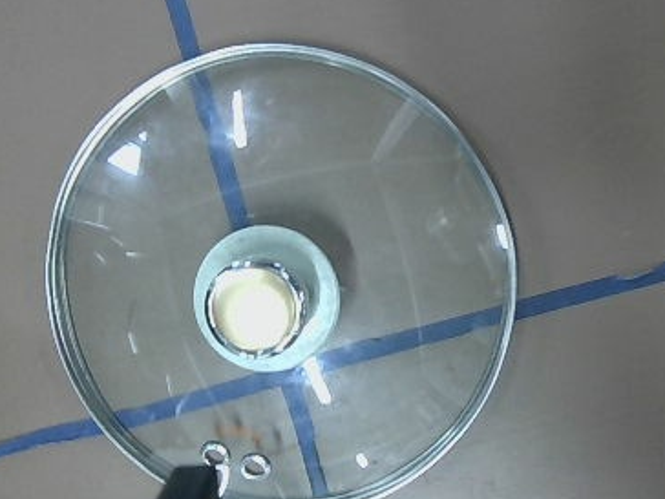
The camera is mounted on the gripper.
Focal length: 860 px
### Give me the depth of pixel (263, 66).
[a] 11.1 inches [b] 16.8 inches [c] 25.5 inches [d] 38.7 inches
[b] 16.8 inches

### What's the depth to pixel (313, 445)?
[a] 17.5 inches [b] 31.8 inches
[a] 17.5 inches

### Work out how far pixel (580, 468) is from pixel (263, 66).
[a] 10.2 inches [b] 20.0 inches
[a] 10.2 inches

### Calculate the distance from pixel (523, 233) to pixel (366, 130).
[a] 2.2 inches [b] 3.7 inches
[b] 3.7 inches

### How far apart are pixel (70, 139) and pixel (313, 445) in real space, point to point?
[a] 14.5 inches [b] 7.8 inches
[b] 7.8 inches

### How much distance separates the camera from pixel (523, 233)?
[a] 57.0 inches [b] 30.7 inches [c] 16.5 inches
[c] 16.5 inches

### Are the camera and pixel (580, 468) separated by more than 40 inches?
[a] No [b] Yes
[a] No

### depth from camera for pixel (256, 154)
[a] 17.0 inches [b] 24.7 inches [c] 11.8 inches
[a] 17.0 inches

